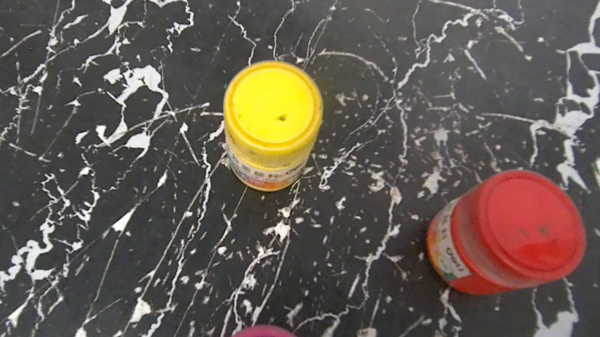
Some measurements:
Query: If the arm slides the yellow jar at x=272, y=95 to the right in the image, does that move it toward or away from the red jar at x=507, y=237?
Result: toward
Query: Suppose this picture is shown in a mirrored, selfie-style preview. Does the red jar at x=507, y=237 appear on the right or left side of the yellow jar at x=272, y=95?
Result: left
